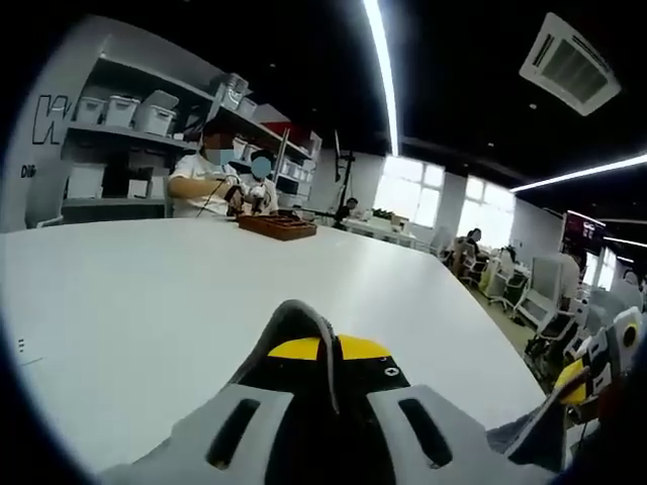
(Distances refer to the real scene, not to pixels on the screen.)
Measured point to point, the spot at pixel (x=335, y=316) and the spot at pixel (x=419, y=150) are 221in apart.
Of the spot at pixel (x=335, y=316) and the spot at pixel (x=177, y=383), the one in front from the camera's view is the spot at pixel (x=177, y=383).
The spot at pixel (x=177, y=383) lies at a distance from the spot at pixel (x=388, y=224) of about 128in.
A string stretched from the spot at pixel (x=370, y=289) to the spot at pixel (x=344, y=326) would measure 8in.
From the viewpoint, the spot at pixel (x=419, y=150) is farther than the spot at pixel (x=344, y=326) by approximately 176in.
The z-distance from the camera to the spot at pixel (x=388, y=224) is 124in.
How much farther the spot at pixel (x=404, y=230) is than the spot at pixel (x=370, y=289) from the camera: 106in.
